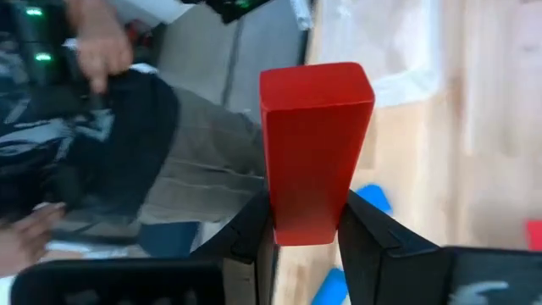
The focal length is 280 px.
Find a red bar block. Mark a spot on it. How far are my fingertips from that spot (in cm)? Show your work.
Where the fingertips would meet: at (303, 199), depth ≈ 10.9 cm
Red bar block: at (317, 97), depth ≈ 6.0 cm
Forward = object depth - fingertip depth = 6.0 - 10.9 = -4.9 cm
Right of the fingertips ≈ -0.2 cm
Down from the fingertips ≈ -3.1 cm
Distance = √(forward² + right² + down²) = √((-4.9)² + (-0.2)² + (-3.1)²) = 5.8 cm
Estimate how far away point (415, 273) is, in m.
0.049
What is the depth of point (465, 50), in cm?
30.0
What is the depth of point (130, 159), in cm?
59.4
